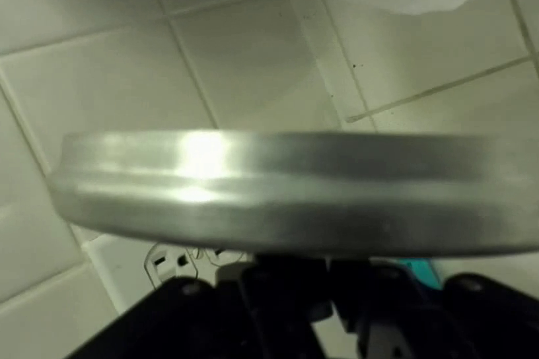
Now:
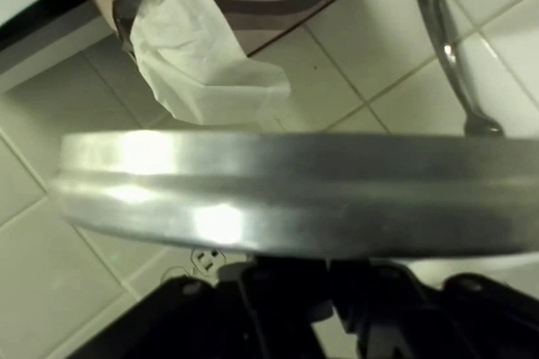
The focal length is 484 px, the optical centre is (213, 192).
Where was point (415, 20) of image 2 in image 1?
out of view
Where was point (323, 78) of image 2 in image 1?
[469, 10]
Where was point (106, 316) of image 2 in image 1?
[42, 294]
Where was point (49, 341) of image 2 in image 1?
out of view
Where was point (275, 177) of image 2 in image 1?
moved
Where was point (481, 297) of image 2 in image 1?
on the gripper
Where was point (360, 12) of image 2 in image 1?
out of view
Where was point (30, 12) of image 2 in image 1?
out of view
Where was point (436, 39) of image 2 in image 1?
out of view
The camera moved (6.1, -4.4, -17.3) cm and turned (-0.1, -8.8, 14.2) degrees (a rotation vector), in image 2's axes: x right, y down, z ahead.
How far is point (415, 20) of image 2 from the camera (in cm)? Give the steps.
In image 1: out of view, so can't triangulate
Depth ≈ 33.6 cm
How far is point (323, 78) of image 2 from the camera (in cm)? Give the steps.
In image 1: (469, 10)
Lens distortion: small
Corrected for the turn = (469, 10) rotated by (0.1, 8.8, -14.2) degrees = (512, -80)
Parallax in x = 512 - 323 = 189 px
Pixels from centre = 512 - 213 = 299 px
Depth = (focal length · move right - pixels from centre · move ahead) / parallax = (484 · 6.1 - 299 · (-17.3)) / 189 = (2952.4 - (-5172.7)) / 189 = 8125.1 / 189 = 43.0 cm
